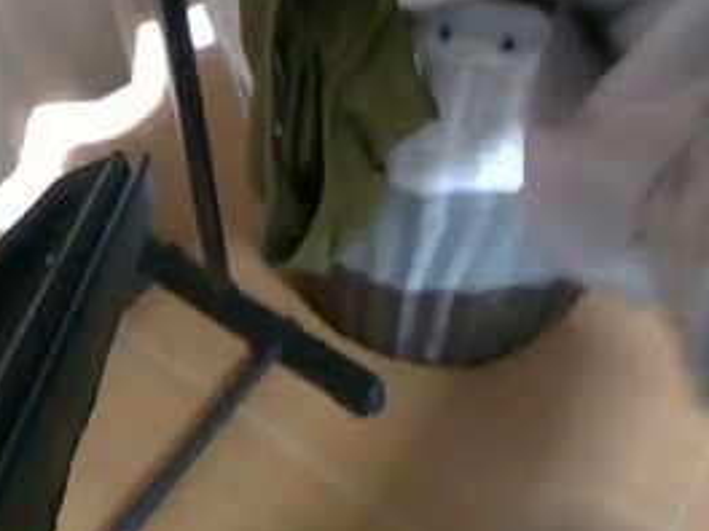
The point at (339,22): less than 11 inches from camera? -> No.
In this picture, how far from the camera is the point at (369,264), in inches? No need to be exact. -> 31 inches.
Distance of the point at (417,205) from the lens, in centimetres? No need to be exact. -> 68 centimetres.
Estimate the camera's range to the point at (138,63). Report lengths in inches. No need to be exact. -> 42 inches.
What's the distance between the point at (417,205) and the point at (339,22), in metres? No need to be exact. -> 0.22 metres.
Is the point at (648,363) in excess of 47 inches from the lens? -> No.
